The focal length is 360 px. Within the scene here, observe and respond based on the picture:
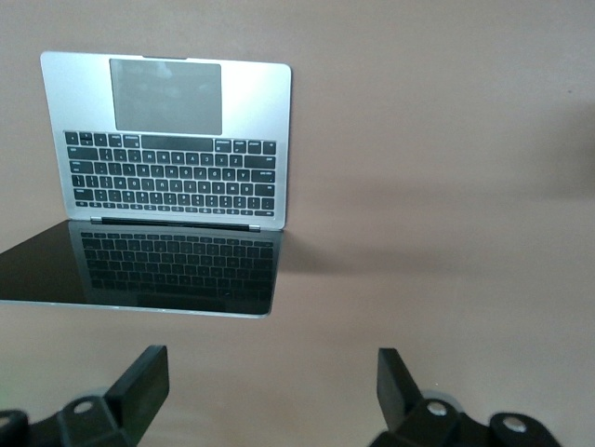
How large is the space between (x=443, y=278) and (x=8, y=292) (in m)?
0.517

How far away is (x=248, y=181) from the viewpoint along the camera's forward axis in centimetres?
47.8

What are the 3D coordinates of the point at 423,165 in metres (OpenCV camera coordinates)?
(0.164, -0.079, 0.476)

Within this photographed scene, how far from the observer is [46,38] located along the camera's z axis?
1.417 ft

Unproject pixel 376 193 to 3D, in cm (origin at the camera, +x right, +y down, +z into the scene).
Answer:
(10.3, -4.3, 48.8)

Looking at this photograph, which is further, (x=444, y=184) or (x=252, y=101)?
(x=444, y=184)

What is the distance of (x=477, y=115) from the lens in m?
0.455

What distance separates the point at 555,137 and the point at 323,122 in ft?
0.991

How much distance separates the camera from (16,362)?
22.85 inches

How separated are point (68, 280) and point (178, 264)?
0.103 m

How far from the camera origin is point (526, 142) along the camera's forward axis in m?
0.465

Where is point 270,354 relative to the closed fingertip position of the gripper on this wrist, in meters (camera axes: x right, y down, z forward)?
(-0.037, 0.146, 0.408)

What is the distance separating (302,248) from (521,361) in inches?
15.84

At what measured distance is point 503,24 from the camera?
0.423 metres

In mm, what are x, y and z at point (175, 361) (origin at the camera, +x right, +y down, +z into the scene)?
(-202, 221, 578)

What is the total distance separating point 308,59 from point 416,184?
213 millimetres

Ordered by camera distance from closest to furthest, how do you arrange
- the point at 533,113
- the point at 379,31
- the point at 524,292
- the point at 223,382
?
the point at 379,31 < the point at 533,113 < the point at 524,292 < the point at 223,382

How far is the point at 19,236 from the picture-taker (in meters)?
0.511

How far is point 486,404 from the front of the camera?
0.601 meters

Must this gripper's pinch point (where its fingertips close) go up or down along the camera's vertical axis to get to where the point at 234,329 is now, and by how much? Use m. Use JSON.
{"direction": "down", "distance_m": 0.102}

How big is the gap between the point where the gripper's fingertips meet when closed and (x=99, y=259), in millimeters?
308

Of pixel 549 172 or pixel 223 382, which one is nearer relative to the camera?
pixel 549 172

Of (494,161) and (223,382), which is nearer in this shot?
(494,161)

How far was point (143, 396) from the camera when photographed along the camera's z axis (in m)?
0.126

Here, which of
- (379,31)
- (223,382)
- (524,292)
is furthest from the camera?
(223,382)

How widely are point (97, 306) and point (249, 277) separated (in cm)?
14.0

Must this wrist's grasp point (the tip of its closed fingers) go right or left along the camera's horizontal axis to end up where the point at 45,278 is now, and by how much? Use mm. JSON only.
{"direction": "left", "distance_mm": 236}
